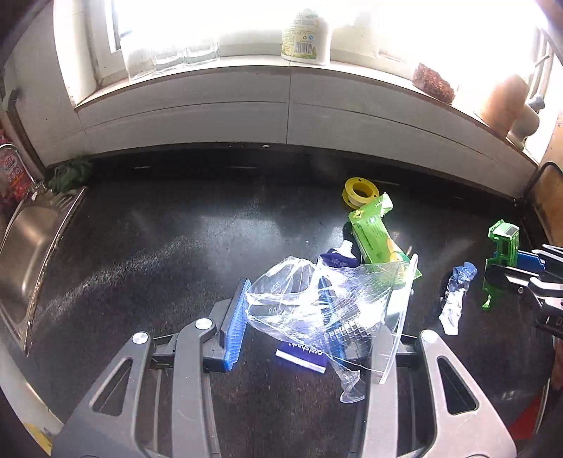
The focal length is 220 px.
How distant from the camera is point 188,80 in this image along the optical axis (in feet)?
0.797

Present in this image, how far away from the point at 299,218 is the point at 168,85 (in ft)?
0.961

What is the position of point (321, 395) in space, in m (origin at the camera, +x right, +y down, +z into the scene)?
(0.040, 0.171, 0.170)

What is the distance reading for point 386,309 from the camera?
7.6 cm

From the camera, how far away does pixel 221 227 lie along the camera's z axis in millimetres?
286

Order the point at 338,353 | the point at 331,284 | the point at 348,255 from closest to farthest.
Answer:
the point at 338,353 < the point at 331,284 < the point at 348,255

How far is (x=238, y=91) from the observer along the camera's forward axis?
0.263m

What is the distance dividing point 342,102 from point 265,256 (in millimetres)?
242

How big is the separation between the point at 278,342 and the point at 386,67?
45.0 centimetres

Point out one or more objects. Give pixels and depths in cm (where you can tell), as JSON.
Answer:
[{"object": "bottle", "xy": [306, 35]}, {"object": "black worktop", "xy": [158, 246], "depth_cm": 26.4}, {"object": "crushed clear cup", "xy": [327, 310]}]

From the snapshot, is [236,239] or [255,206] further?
[255,206]

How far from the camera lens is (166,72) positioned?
24.1cm

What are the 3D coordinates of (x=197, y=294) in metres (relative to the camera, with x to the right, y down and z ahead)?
(-0.099, 0.077, 0.230)

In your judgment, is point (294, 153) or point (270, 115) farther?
point (294, 153)

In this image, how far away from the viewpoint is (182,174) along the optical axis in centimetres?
35.1

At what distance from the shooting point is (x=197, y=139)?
1.094 ft

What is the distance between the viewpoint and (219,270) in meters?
0.250
